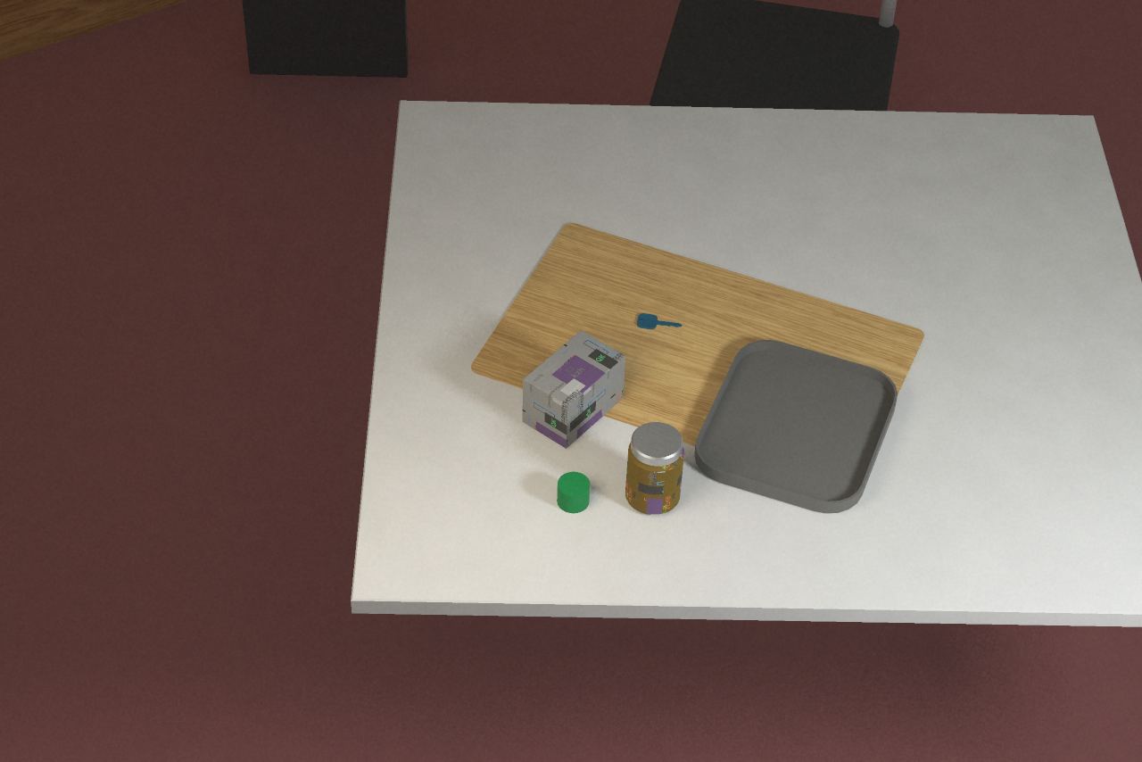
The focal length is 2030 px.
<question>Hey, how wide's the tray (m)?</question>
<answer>0.22</answer>
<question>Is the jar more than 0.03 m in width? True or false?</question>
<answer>True.</answer>
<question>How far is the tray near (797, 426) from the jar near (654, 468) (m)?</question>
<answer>0.26</answer>
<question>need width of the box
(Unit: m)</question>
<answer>0.10</answer>
